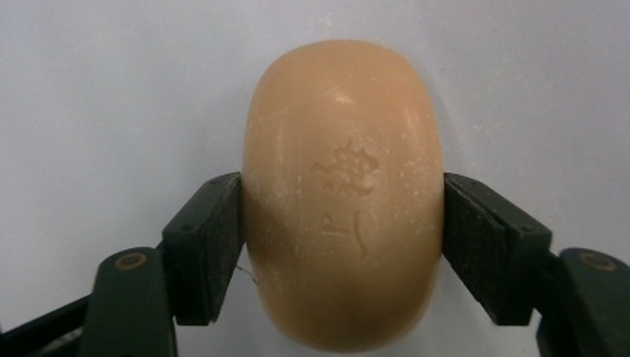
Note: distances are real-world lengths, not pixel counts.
point-to-point distance point 431,23–point 551,70: 4 centimetres
lens-to-point 551,70 distance: 10 centimetres
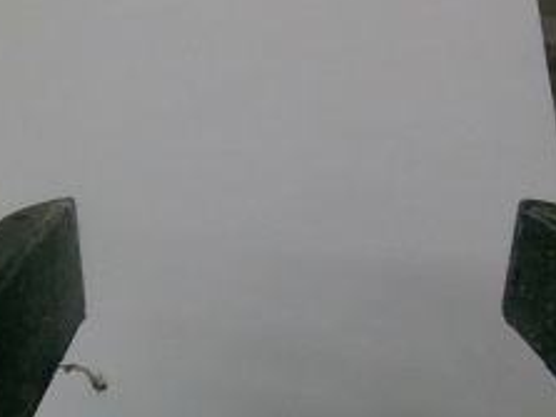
point-to-point distance point 223,368–point 130,73: 17 centimetres
lens-to-point 58,141 distance: 22 centimetres
